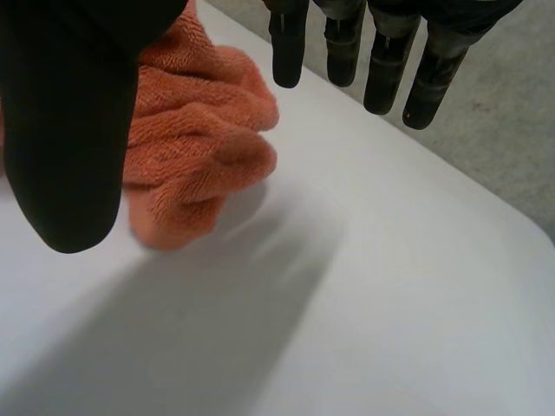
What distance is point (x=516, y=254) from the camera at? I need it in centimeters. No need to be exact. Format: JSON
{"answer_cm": 47}
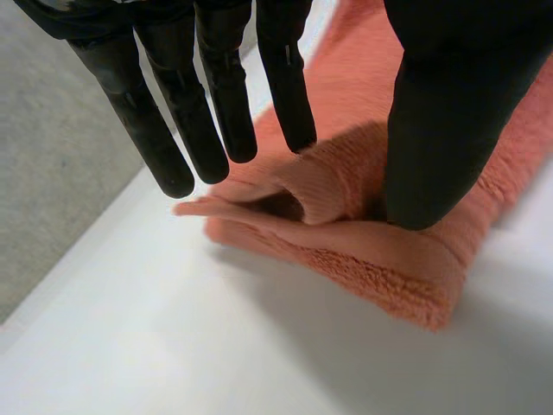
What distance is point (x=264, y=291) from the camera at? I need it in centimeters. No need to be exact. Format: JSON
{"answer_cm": 27}
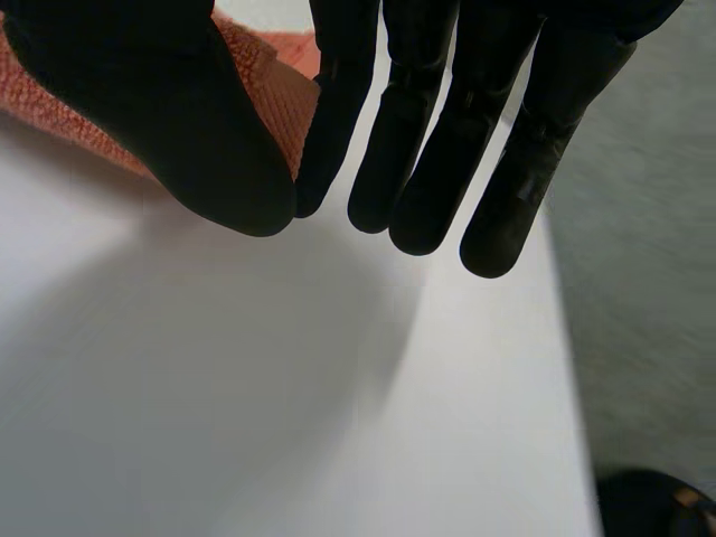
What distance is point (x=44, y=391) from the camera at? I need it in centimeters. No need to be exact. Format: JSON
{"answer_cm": 12}
